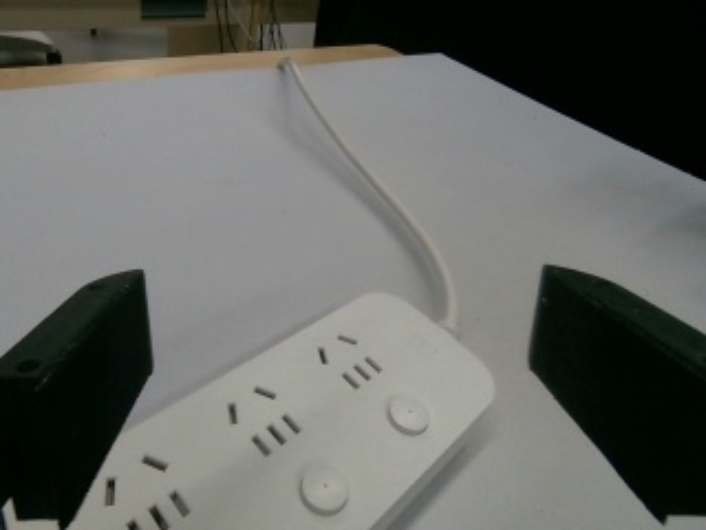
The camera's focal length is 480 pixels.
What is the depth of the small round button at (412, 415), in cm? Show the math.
True span ≈ 1.4 cm
Edges: (389, 415), (429, 415)
Span in the image = 429 − 389 = 40 px
Depth = focal length × true span / span in the image = 480 × 1.4 / 40 = 16.8 cm
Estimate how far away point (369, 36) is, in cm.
140.2
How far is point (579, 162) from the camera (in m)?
0.437
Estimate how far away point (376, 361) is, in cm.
18.2
